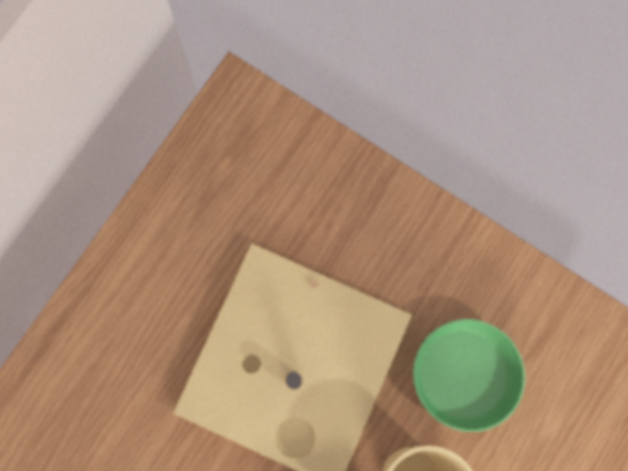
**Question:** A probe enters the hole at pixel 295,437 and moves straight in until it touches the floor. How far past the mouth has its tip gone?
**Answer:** 0.3 inches

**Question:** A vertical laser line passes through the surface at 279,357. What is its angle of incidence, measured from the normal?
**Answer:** 0°

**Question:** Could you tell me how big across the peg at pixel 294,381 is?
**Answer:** 0.7 inches

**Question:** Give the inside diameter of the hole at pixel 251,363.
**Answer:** 0.8 inches

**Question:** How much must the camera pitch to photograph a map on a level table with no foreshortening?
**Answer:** 10°

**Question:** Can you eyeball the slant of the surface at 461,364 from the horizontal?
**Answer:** 0°

